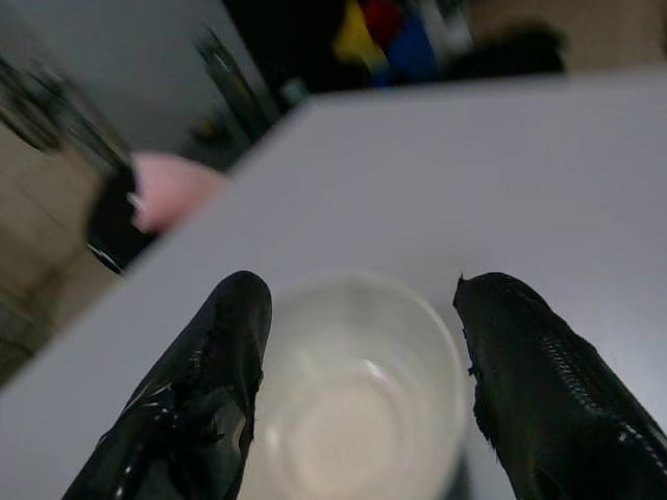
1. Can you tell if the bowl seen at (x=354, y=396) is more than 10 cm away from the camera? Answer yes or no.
Yes
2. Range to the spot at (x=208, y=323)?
The camera is 7.4 cm from the spot at (x=208, y=323).
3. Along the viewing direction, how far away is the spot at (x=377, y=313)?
About 24.3 cm from the camera.
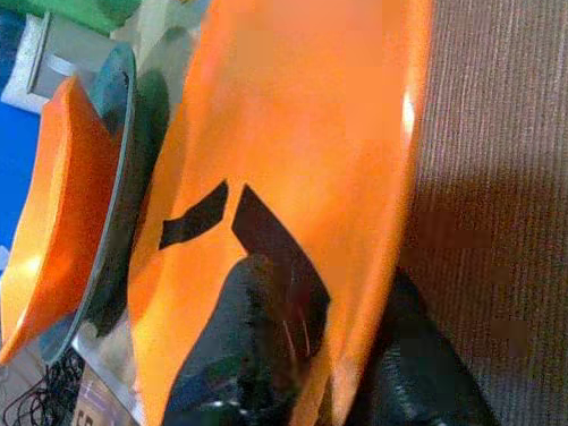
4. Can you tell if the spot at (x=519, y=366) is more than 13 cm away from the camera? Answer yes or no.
No
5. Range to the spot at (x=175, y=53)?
The camera is 32.4 cm from the spot at (x=175, y=53).
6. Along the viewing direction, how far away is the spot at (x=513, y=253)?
About 10.0 cm from the camera.
